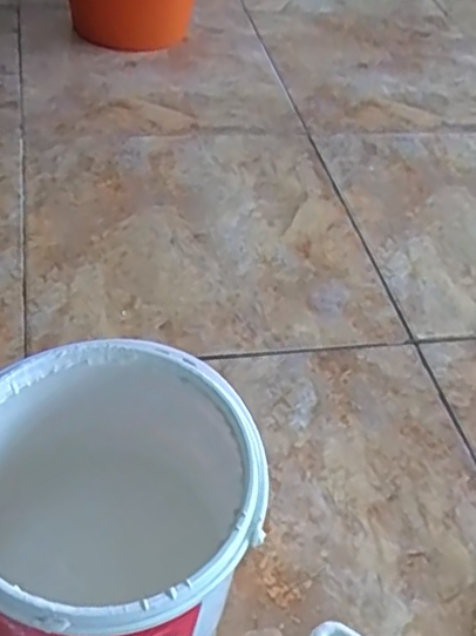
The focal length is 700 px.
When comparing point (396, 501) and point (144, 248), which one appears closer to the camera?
point (396, 501)

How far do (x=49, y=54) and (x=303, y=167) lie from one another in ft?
1.556

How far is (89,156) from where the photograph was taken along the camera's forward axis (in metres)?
0.914

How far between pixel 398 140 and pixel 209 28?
403 mm

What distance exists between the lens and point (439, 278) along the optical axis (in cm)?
83.4

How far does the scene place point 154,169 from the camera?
2.981 feet

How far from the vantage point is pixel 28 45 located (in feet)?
3.659

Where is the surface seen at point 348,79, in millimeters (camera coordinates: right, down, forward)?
(176, -381, 1135)

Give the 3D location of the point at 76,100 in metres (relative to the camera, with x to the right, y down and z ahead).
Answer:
(-0.234, -0.315, 1.005)

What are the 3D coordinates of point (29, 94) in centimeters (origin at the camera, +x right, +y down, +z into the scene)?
(-30.0, -32.2, 99.5)

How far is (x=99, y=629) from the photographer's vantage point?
0.335 meters

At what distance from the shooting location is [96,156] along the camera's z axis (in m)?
0.915

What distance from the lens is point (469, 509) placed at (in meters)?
0.622

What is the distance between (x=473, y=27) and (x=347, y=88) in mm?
393

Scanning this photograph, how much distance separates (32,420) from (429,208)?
64.7 cm

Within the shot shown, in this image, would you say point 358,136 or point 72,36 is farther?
point 72,36

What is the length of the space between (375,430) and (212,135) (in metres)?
0.510

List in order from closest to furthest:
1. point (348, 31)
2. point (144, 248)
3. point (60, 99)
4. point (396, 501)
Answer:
1. point (396, 501)
2. point (144, 248)
3. point (60, 99)
4. point (348, 31)

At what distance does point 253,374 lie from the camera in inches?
27.35

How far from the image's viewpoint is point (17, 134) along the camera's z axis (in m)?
0.927

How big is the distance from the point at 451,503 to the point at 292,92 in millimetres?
702

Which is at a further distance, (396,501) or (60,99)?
(60,99)

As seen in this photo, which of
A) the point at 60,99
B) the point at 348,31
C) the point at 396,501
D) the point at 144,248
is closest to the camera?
the point at 396,501
